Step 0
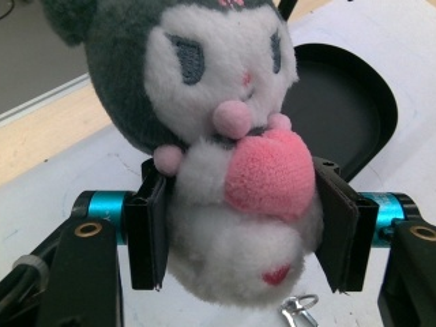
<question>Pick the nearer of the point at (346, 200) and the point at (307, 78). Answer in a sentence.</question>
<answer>Between the point at (307, 78) and the point at (346, 200), the nearer to the camera turns out to be the point at (346, 200).</answer>
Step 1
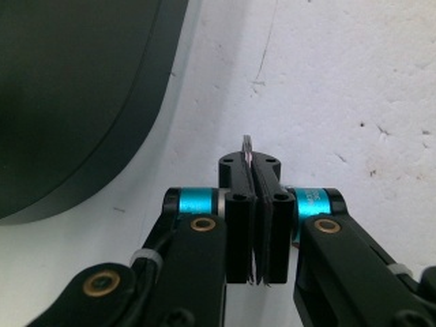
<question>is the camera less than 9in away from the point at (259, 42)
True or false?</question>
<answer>true</answer>
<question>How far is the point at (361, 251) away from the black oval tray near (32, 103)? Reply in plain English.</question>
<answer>Straight-line distance, the point at (361, 251) to the black oval tray near (32, 103): 5.7in.</answer>
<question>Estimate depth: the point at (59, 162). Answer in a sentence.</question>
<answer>The point at (59, 162) sits 5.1in from the camera.</answer>
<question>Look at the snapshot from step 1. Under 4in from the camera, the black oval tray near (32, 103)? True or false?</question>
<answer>false</answer>
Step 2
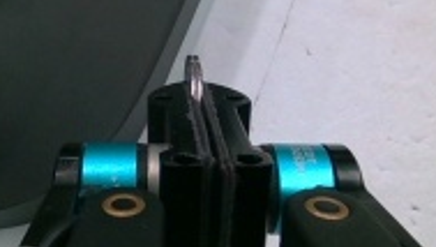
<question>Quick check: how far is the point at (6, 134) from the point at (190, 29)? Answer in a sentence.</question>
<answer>In the real scene, the point at (6, 134) and the point at (190, 29) are separated by 3.8in, point to point.</answer>
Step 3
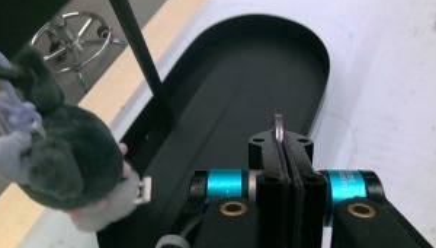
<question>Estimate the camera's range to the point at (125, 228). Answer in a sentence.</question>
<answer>The distance between the lens and the point at (125, 228) is 10.7in.</answer>
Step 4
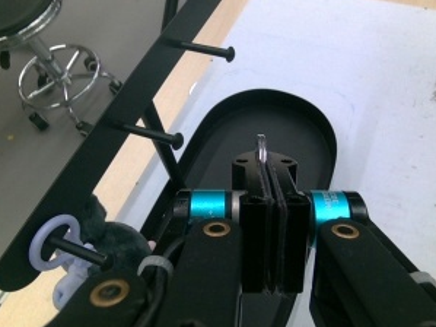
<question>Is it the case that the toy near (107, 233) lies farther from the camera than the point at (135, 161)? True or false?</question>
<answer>false</answer>
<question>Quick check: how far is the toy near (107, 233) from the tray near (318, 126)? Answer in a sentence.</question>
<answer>The vector from the toy near (107, 233) to the tray near (318, 126) has a length of 10.2in.</answer>
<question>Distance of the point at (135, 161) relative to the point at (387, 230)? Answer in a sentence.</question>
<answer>The distance from the point at (387, 230) to the point at (135, 161) is 11.2in.</answer>
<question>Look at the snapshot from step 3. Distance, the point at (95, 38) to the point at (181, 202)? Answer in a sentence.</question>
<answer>The distance separating the point at (95, 38) and the point at (181, 202) is roughly 47.6in.</answer>
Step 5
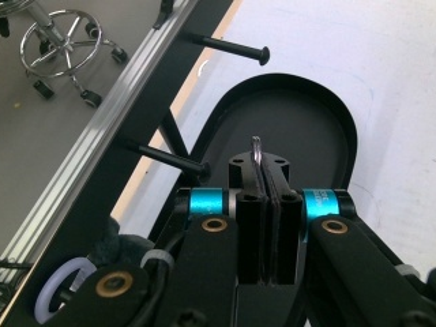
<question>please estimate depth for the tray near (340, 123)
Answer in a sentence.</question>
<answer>Along the camera's viewing axis, the tray near (340, 123) is 12.6in out.</answer>
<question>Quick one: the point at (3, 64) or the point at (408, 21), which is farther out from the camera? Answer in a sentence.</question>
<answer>In terms of distance to the camera, between the point at (408, 21) and the point at (3, 64) the larger belongs to the point at (3, 64).</answer>
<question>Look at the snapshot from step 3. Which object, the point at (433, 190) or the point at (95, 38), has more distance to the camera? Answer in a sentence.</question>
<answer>Of the point at (433, 190) and the point at (95, 38), the one sitting further away is the point at (95, 38).</answer>
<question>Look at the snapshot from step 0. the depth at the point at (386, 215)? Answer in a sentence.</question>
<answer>The point at (386, 215) sits 3.1in from the camera.</answer>
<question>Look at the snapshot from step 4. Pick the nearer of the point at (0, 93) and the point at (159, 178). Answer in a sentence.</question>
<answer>Checking the point at (0, 93) against the point at (159, 178), the one with less depth is the point at (159, 178).</answer>
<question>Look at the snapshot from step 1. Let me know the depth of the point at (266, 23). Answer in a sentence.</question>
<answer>The camera's distance to the point at (266, 23) comes out to 5.2in.</answer>
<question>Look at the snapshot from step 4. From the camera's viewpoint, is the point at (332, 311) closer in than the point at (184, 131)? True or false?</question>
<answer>true</answer>
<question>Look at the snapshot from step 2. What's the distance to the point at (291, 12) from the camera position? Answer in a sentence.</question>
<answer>The distance from the camera to the point at (291, 12) is 9.3in.</answer>
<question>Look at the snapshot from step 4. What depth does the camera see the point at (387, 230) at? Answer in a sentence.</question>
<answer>The photo places the point at (387, 230) at a depth of 11.9in.</answer>
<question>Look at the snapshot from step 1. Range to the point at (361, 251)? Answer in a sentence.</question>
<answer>From the lens, the point at (361, 251) is about 2.4in away.</answer>
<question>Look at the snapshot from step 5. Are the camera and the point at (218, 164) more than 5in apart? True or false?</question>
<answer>true</answer>
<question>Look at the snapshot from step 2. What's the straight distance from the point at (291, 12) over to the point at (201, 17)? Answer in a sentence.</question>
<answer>The distance from the point at (291, 12) to the point at (201, 17) is 1.6in.</answer>
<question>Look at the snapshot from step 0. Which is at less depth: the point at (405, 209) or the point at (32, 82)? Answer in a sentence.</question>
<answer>In the depth comparison of the point at (405, 209) and the point at (32, 82), the closer one is the point at (405, 209).</answer>
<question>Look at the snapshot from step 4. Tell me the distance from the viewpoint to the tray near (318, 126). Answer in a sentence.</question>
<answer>The distance between the lens and the tray near (318, 126) is 14.1in.</answer>
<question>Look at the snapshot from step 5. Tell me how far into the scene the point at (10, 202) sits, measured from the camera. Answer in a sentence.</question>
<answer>Relative to the camera, the point at (10, 202) sits at a depth of 41.1in.</answer>
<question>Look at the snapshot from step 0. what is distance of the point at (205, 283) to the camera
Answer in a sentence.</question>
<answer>Looking through the camera, the point at (205, 283) is about 3.1in away.</answer>
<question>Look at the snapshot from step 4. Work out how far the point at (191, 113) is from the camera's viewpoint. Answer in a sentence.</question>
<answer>The z-distance from the camera to the point at (191, 113) is 15.7in.</answer>
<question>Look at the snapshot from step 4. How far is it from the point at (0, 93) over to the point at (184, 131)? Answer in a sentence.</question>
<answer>The Euclidean distance from the point at (0, 93) to the point at (184, 131) measures 53.4in.</answer>
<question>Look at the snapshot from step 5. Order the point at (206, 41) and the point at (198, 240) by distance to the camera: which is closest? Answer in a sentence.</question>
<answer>In the depth comparison of the point at (206, 41) and the point at (198, 240), the closer one is the point at (198, 240).</answer>
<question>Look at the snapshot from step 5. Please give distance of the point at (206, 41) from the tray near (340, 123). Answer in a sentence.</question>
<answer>The distance from the point at (206, 41) to the tray near (340, 123) is 8.6in.</answer>
